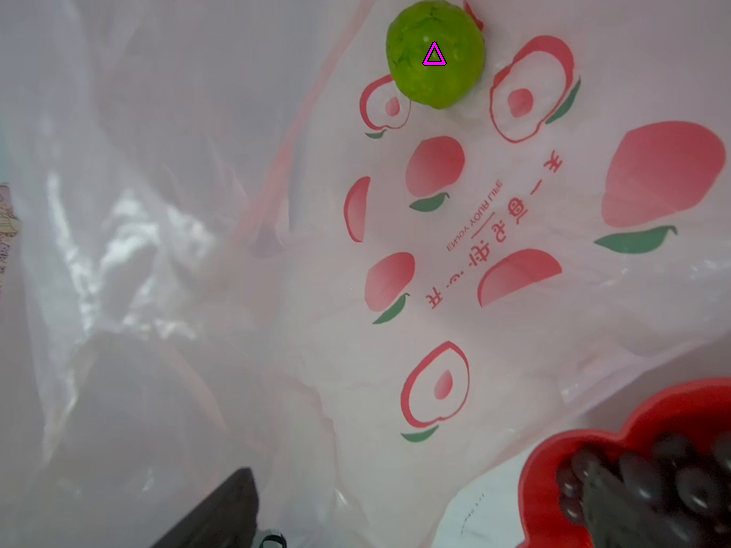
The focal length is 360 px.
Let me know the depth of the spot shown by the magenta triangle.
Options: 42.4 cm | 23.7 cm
23.7 cm
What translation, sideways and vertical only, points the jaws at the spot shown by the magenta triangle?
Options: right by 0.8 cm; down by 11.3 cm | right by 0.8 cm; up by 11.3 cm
right by 0.8 cm; up by 11.3 cm
